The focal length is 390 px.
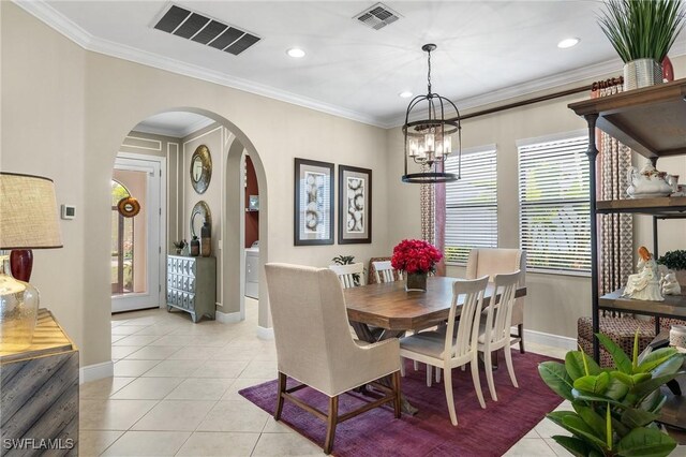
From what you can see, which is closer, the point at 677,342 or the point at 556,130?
the point at 677,342

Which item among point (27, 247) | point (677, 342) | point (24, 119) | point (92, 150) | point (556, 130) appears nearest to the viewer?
point (677, 342)

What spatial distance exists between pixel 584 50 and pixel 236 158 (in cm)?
424

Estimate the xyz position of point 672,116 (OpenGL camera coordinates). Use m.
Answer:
(1.19, 0.40, -1.39)

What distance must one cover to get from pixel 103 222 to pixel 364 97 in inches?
127

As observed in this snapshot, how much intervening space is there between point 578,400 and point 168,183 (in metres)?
6.59

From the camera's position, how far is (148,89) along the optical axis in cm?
367

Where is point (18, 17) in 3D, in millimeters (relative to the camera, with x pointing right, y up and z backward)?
(-2242, 1456, -2668)

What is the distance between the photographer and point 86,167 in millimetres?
3275

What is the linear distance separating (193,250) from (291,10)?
389 cm

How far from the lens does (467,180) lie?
4.98 m

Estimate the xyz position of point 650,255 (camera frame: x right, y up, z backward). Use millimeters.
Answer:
(1149, -102, -1444)

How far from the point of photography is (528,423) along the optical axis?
2.59 meters

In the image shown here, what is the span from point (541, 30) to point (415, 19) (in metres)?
1.09

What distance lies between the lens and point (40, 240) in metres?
1.62

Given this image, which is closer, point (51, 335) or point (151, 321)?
point (51, 335)

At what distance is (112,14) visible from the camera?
9.62ft

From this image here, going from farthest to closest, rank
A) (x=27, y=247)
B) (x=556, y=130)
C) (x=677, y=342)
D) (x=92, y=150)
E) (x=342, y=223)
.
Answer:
1. (x=342, y=223)
2. (x=556, y=130)
3. (x=92, y=150)
4. (x=27, y=247)
5. (x=677, y=342)

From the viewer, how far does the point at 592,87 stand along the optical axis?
3.78 metres

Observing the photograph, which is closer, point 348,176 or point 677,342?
point 677,342

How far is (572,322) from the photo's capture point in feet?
13.4

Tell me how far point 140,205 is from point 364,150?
12.2 ft

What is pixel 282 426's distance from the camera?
101 inches
